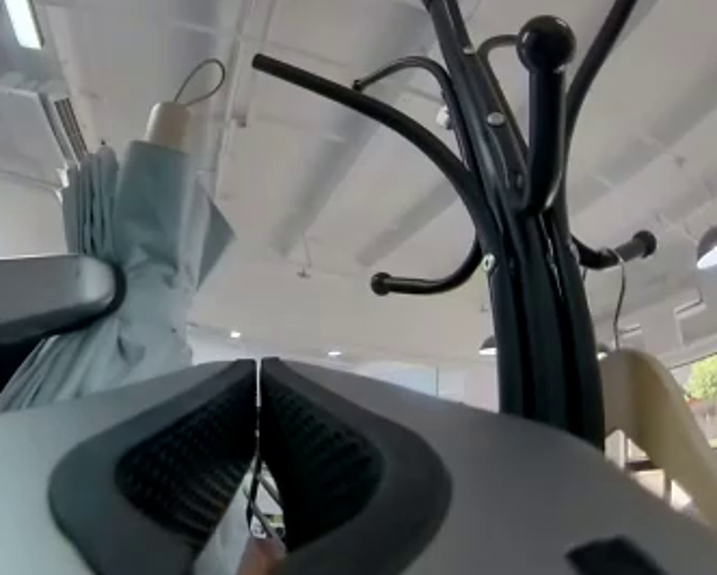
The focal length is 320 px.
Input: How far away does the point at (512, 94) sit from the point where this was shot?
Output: 2.501 m
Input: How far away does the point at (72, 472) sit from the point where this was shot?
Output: 0.043 m
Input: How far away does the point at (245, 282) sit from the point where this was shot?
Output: 4.529 m
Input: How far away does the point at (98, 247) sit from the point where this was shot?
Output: 0.112 m
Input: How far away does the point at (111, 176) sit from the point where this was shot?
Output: 0.114 m
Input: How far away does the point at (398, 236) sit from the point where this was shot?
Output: 4.508 m
